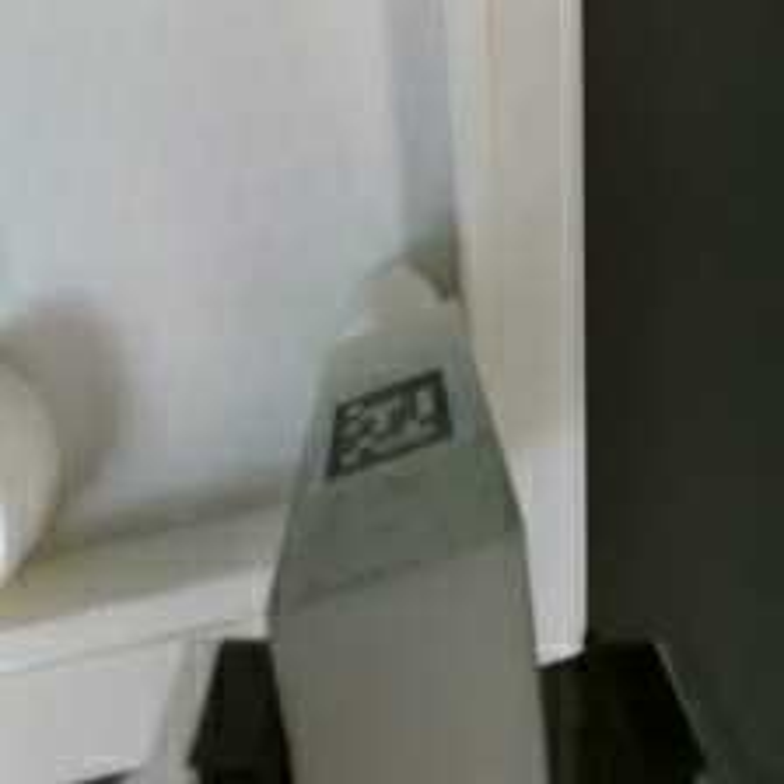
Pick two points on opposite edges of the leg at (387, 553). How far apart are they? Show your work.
Real size ≈ 3.2 cm
Opposite edges: (276, 564), (524, 540)
Apparent size = √((524 − 276)² + (564 − 540)²) = 249 px
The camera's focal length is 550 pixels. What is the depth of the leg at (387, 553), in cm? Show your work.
Depth = focal length × real size ÷ apparent size = 550 × 3.2 ÷ 249 = 7.1 cm
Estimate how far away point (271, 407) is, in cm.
16.3
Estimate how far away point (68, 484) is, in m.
0.16
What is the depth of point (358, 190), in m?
0.15
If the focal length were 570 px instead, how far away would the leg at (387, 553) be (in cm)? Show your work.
Depth = focal length × real size ÷ apparent size = 570 × 3.2 ÷ 249 = 7.3 cm
